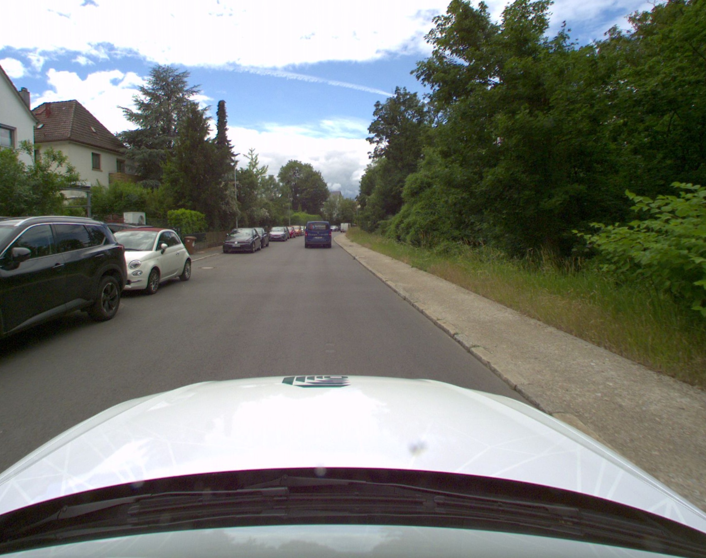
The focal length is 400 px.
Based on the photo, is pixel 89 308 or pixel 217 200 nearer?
pixel 89 308

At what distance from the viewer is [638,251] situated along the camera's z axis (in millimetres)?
4345

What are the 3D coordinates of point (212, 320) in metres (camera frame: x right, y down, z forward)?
(-2.36, 0.67, 6.61)

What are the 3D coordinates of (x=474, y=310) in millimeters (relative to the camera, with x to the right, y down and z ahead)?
(1967, 481, 7127)

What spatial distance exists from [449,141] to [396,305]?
9308mm

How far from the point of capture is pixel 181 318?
6687 mm

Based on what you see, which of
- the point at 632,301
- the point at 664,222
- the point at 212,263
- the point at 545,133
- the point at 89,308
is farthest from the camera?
the point at 212,263

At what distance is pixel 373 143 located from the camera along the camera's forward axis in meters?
39.4

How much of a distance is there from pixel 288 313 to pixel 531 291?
4.28 m

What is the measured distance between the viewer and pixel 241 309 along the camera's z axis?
7.42m

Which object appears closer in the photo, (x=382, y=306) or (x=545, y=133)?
(x=382, y=306)

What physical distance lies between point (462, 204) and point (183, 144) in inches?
759

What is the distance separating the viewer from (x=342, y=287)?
10233 millimetres

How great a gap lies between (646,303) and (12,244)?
901cm

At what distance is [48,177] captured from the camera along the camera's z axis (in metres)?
9.14

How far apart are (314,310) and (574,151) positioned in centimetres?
1189

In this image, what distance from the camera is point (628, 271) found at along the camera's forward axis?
562cm

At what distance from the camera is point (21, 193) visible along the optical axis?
789 centimetres

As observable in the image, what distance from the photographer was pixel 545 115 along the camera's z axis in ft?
37.4

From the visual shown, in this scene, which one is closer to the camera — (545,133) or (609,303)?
(609,303)

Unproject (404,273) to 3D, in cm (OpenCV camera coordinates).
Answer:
(149, -21, 1256)

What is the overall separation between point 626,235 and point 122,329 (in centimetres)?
713

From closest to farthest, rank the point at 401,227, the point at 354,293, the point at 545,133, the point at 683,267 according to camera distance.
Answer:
the point at 683,267
the point at 354,293
the point at 545,133
the point at 401,227
